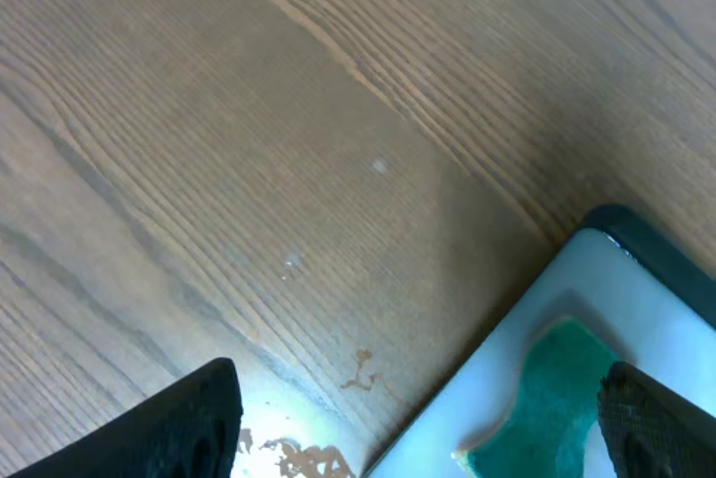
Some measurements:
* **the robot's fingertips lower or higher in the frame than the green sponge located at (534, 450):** Higher
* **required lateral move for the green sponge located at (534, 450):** Right
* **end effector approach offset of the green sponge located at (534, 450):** 132 millimeters
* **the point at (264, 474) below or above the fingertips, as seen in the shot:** Below
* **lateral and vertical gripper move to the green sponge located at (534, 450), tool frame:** 73 millimeters right, 191 millimeters down
